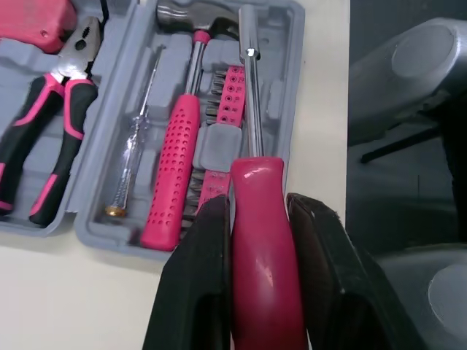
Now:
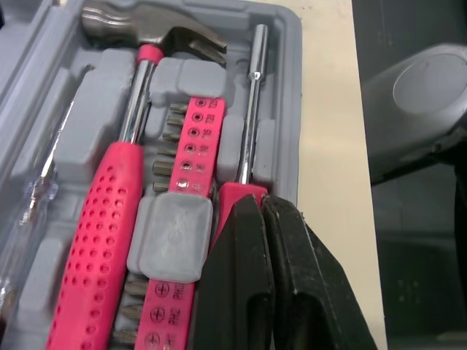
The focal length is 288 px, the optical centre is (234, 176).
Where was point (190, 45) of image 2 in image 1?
[228, 30]
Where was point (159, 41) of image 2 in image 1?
[207, 28]
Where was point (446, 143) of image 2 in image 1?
[432, 102]
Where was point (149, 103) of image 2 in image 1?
[202, 69]
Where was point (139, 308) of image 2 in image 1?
[200, 185]
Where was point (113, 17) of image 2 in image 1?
[177, 11]
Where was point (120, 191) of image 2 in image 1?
[187, 122]
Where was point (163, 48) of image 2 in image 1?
[210, 33]
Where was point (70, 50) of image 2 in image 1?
[150, 35]
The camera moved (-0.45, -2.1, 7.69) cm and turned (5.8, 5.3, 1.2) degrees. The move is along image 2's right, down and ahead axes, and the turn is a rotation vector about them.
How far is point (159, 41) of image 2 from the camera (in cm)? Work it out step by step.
Match in image 1: (207, 28)
Lens distortion: small
Corrected for the turn = (207, 28) rotated by (-5.8, -5.3, -1.2) degrees = (179, 62)
Disparity in y = 62 - 41 = 21 px
Pixels from centre = 62 - 176 = -114 px
Depth = (focal length * move down - pixels from centre * move ahead) / disparity = (288 * (-2.1) - (-114) * 7.69) / 21 = (-604.8 - (-876.66)) / 21 = 271.86 / 21 = 12.9 cm
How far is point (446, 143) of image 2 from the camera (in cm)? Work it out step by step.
Match in image 1: (432, 102)
Lens distortion: small
Corrected for the turn = (432, 102) rotated by (-5.8, -5.3, -1.2) degrees = (390, 132)
Disparity in x = 390 - 446 = -56 px
Pixels from centre = 390 - 234 = 156 px
Depth = (focal length * move right - pixels from centre * move ahead) / disparity = (288 * (-0.45) - 156 * 7.69) / (-56) = (-129.6 - 1199.64) / (-56) = -1329.24 / (-56) = 23.7 cm
